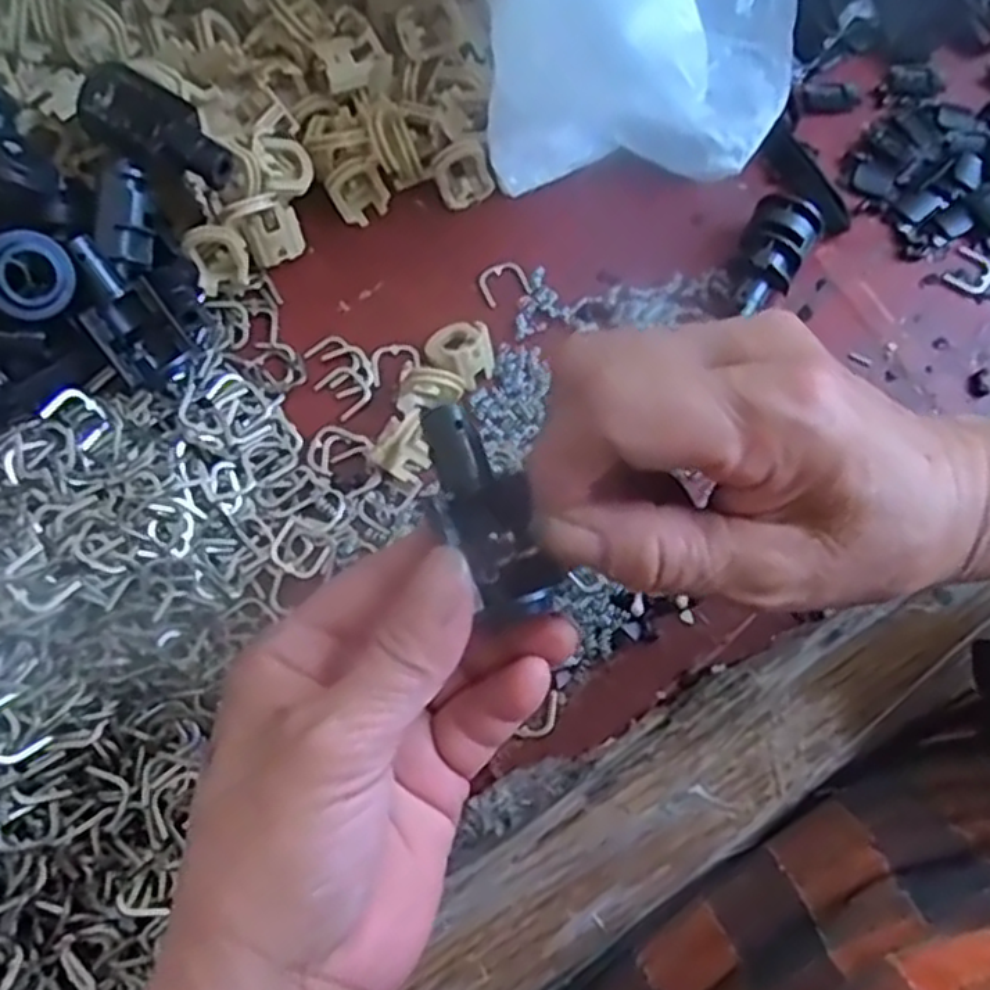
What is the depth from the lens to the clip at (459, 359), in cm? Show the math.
Edge pixels: (424, 355), (494, 355)
True size across the line of sight ≈ 2.6 cm
Apparent size = 494 − 424 = 70 px
Focal length ≈ 900 px
Depth = focal length × true size / apparent size = 900 × 2.6 / 70 = 33.4 cm
